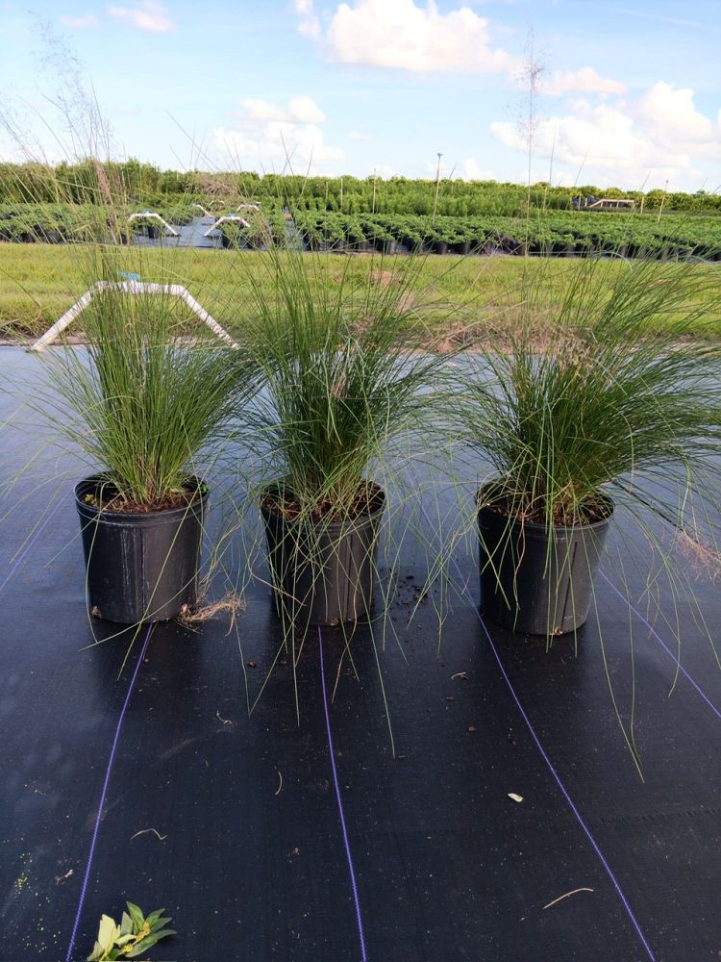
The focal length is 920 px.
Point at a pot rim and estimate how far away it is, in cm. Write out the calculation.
Location: (544, 527)
Endpoints: (476, 508), (609, 521)
Apparent span = √((609 - 476)² + (521 - 508)²) = 134 px
Physical span ≈ 28.2 cm
Depth = focal length × physical span / apparent span = 920 × 28.2 / 134 = 193.6 cm
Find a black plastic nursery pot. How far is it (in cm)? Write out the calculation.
Location: (537, 571)
Endpoints: (480, 560), (591, 583)
Apparent span = √((591 - 480)² + (583 - 560)²) = 113 px
Physical span ≈ 24.8 cm
Depth = focal length × physical span / apparent span = 920 × 24.8 / 113 = 201.9 cm
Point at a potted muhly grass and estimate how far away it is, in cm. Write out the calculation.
Location: (332, 421)
Endpoints: (320, 623), (349, 260)
Apparent span = √((349 - 320)² + (623 - 260)²) = 364 px
Physical span ≈ 77.1 cm
Depth = focal length × physical span / apparent span = 920 × 77.1 / 364 = 194.9 cm
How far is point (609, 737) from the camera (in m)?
1.768
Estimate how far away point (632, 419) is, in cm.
185.5
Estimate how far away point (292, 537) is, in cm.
196.0
